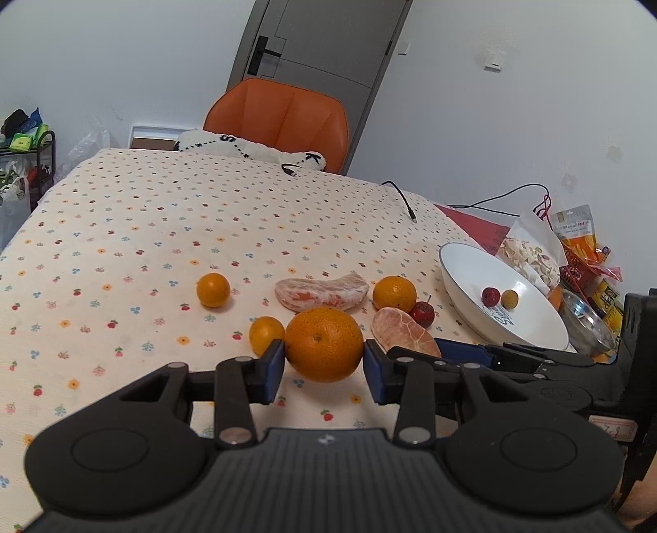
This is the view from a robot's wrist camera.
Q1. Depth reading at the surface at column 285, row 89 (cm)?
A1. roughly 92.0 cm

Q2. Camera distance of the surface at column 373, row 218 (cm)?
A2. roughly 46.2 cm

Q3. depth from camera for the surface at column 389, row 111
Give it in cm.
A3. roughly 158.5 cm

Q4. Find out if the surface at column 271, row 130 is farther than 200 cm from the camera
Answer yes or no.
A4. no

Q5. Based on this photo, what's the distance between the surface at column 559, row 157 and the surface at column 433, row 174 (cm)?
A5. roughly 62.7 cm

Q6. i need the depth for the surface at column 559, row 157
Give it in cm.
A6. roughly 75.4 cm

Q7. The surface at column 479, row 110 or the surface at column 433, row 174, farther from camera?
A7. the surface at column 433, row 174

